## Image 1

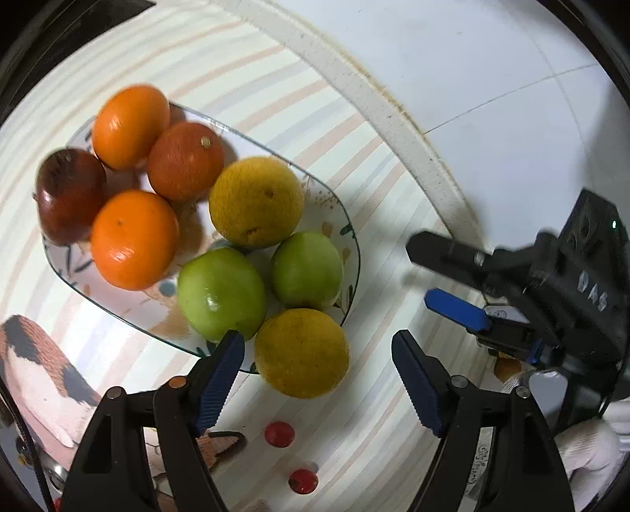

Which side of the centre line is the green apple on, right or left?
Left
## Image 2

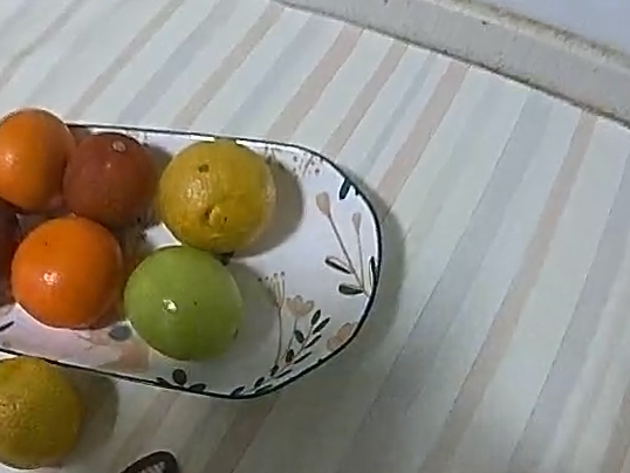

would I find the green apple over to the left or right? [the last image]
Left
